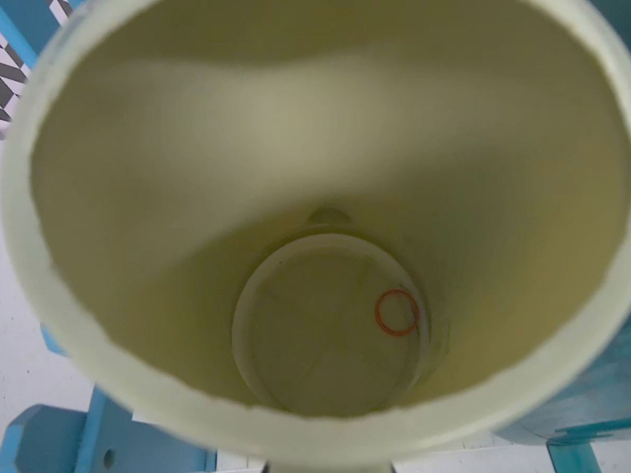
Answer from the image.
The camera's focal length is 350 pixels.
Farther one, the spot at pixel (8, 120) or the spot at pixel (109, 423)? The spot at pixel (8, 120)
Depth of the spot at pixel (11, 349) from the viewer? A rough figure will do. Roughly 28 centimeters
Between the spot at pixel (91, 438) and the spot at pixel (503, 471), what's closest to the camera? The spot at pixel (91, 438)
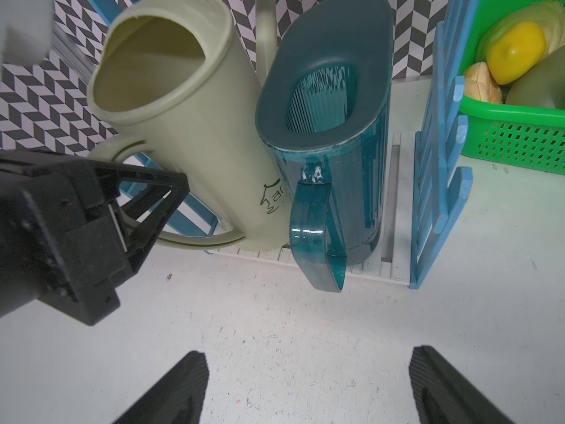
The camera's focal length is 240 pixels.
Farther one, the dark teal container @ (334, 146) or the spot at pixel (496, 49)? The spot at pixel (496, 49)
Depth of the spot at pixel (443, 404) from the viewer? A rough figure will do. Roughly 6 centimeters
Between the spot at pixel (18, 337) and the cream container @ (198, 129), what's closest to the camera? The cream container @ (198, 129)
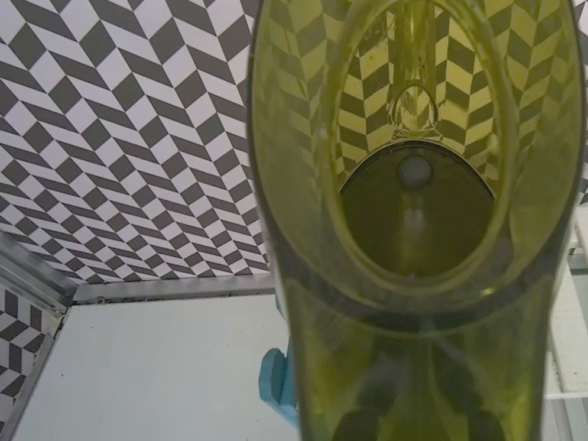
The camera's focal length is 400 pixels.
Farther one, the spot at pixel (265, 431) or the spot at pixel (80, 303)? The spot at pixel (80, 303)
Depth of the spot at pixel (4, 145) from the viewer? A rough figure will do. Roughly 44 centimeters
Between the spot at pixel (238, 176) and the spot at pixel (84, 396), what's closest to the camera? The spot at pixel (238, 176)
